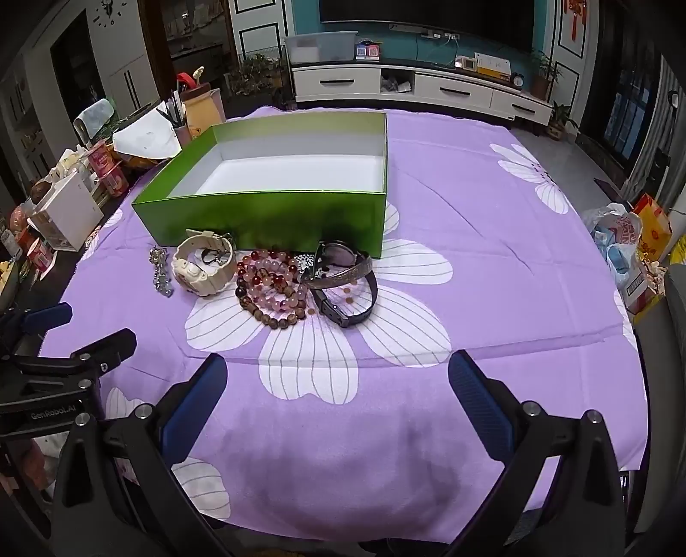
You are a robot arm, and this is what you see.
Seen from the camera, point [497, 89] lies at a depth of 129.1 cm.
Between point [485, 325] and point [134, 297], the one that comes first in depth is point [485, 325].
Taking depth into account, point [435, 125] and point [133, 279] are 58.6 cm apart.
